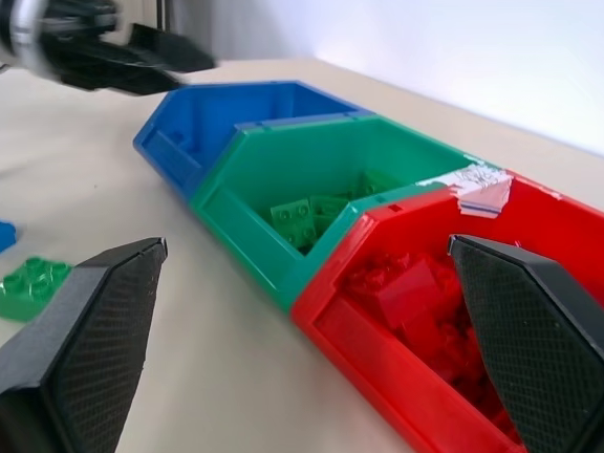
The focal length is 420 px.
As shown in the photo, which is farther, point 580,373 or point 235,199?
point 235,199

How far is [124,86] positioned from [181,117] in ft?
0.25

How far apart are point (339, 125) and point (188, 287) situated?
16.8 cm

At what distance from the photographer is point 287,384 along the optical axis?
0.681ft

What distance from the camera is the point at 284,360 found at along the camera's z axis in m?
0.22

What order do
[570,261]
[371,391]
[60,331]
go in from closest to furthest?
[60,331]
[371,391]
[570,261]

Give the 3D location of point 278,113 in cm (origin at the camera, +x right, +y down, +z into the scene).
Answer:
(-2.5, -11.8, 42.9)

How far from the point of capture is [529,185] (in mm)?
270

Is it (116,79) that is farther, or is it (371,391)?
(116,79)

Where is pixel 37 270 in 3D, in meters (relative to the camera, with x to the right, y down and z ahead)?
(-0.147, 0.024, 0.224)

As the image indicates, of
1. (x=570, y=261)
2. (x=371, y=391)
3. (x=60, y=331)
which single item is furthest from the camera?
(x=570, y=261)

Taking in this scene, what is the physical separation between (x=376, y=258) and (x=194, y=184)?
14.5 centimetres

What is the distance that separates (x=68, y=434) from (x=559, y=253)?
277 millimetres

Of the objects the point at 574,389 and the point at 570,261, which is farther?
the point at 570,261

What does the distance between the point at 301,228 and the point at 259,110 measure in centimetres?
17.8

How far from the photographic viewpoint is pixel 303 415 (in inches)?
7.66

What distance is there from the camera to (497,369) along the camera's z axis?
0.272ft

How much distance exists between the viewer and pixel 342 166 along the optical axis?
1.144 feet

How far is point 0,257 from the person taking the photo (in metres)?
0.26

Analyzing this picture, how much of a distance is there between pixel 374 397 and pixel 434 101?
68.9cm

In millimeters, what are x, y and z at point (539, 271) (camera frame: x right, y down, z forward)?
(42, 8, 75)

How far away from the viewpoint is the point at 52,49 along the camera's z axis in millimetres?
266

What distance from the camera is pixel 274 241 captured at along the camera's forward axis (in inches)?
9.23
